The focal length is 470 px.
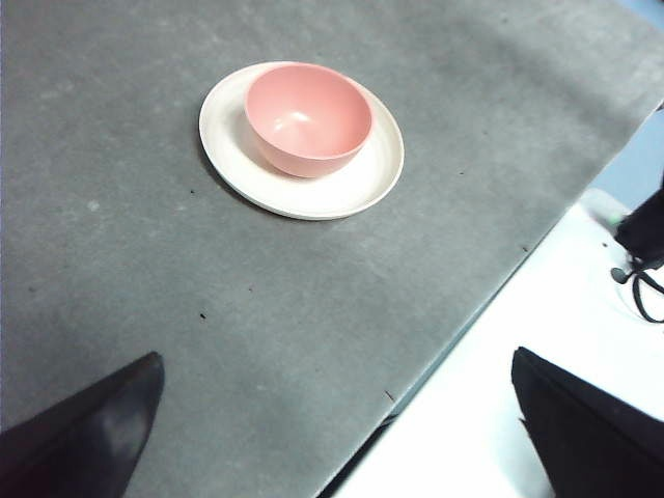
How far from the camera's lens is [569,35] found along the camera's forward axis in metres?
0.737

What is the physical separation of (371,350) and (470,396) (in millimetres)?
89

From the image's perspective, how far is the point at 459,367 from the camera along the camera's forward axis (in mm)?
398

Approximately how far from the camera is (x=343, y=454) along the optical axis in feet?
1.115

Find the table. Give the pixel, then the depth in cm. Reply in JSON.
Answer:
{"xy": [157, 260], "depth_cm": 38.4}

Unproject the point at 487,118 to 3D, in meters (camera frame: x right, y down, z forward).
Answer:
(0.182, -0.162, 0.584)

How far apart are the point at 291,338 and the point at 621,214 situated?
1.358 feet

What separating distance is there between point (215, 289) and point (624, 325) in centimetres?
38.6

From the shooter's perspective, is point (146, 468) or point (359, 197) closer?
point (146, 468)

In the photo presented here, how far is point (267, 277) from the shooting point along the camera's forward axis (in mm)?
399

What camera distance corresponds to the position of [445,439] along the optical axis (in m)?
0.364

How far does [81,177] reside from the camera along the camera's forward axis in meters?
0.409

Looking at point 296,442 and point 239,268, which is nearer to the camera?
point 296,442

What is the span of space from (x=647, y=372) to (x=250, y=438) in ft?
1.190

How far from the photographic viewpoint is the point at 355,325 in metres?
0.395

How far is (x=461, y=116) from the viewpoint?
0.574 metres

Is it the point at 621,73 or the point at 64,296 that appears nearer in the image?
the point at 64,296

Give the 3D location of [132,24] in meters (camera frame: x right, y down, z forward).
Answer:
(-0.231, -0.251, 0.526)
